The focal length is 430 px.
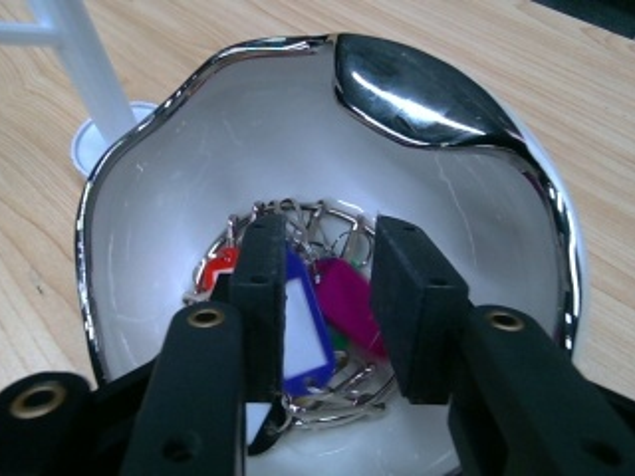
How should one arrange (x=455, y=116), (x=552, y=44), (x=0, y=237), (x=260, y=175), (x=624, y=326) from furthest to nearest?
(x=552, y=44) > (x=0, y=237) > (x=624, y=326) > (x=260, y=175) > (x=455, y=116)

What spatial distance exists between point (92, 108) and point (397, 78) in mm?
161

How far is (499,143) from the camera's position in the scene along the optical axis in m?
0.09

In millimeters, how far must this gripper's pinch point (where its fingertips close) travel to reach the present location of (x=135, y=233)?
67

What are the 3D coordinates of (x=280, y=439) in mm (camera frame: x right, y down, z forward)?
(-13, 71, 151)

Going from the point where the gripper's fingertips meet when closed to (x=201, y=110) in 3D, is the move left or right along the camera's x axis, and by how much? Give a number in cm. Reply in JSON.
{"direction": "left", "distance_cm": 4.1}

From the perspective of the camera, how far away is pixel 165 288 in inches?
6.01

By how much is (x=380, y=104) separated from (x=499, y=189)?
40 millimetres

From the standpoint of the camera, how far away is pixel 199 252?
0.539 ft

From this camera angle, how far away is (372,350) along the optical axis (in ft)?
0.49

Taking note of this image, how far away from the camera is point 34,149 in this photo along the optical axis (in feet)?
0.80

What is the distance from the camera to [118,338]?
0.12m

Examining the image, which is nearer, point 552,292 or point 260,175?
point 552,292

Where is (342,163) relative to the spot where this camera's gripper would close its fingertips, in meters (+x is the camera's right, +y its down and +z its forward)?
(0.006, -0.035, 0.052)

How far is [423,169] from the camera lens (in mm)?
146

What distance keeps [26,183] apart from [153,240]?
0.14 metres

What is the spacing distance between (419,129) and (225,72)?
2.69 inches

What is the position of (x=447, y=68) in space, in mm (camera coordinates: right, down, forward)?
(29, -38, 99)

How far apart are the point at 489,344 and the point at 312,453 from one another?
0.11 metres

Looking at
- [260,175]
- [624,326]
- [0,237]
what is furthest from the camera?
[0,237]

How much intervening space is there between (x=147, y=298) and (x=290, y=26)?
0.753 feet

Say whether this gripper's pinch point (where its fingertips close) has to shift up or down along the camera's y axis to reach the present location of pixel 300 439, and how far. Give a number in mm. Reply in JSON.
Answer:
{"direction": "down", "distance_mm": 65}

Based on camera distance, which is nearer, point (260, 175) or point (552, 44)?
point (260, 175)

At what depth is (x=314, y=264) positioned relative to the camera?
0.16 metres

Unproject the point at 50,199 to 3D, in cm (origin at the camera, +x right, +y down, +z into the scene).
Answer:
(-14.4, -2.1, 22.5)

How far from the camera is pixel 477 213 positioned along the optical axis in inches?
5.17

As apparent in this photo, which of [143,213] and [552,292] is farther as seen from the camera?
[143,213]
